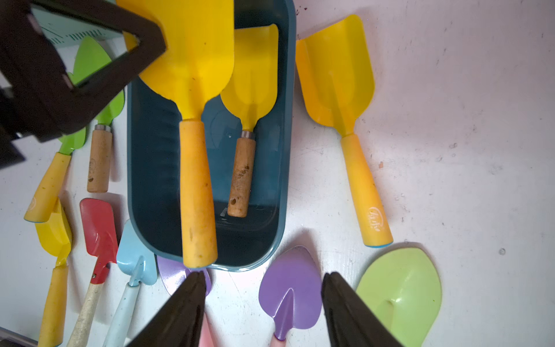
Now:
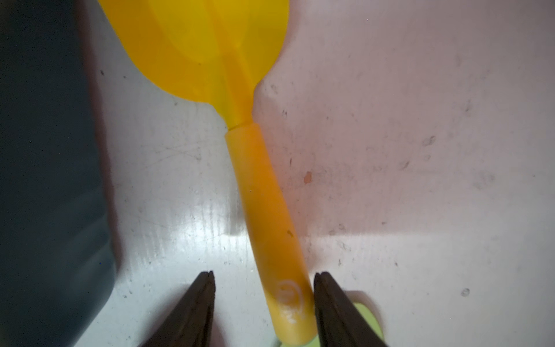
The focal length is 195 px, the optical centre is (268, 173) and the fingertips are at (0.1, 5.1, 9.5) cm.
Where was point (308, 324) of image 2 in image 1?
[387, 231]
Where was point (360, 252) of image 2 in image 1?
[416, 213]
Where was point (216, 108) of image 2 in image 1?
[336, 128]
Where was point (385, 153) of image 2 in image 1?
[426, 152]
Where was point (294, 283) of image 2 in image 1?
[378, 210]
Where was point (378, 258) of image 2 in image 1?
[429, 218]
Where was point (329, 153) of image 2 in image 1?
[393, 152]
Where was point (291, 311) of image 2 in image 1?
[377, 224]
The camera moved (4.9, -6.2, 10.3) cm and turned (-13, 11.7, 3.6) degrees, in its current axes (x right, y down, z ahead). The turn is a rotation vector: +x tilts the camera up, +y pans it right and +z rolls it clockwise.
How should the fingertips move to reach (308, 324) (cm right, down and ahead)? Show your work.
In image 1: (387, 231)
Lens distortion: small
With the camera's turn undone = (387, 231) rotated by (13, -11.7, -3.6) degrees = (336, 177)
Shift in y = 177 - 324 = -147 px
Pixels from centre = 177 - 173 = 4 px
Depth = (focal length · move down - pixels from centre · move ahead) / shift = (195 · (-6.2) - 4 · 10.3) / (-147) = (-1209 - 41.2) / (-147) = -1250.2 / (-147) = 8.5 cm
Right of the camera ≈ 1.8 cm
Down from the camera ≈ 6.2 cm
Offset = (right, down, depth) - fingertips = (1.8, 6.2, 8.5) - (0.1, 5.1, 9.5) = (1.7, 1.1, -1.0) cm
Between the fingers? yes
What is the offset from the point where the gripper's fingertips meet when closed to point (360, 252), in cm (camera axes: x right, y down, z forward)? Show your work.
In image 1: (416, 213)
Lens distortion: small
With the camera's turn undone = (416, 213) rotated by (13, -11.7, -3.6) degrees = (360, 159)
Shift in y = 159 - 252 = -93 px
Pixels from centre = 159 - 173 = -14 px
Depth = (focal length · move down - pixels from centre · move ahead) / shift = (195 · (-6.2) - (-14) · 10.3) / (-93) = (-1209 - (-144.2)) / (-93) = -1064.8 / (-93) = 11.4 cm
Right of the camera ≈ 5.5 cm
Down from the camera ≈ 4.3 cm
Offset = (right, down, depth) - fingertips = (5.5, 4.3, 11.4) - (0.1, 5.1, 9.5) = (5.4, -0.8, 1.9) cm
Between the fingers? no
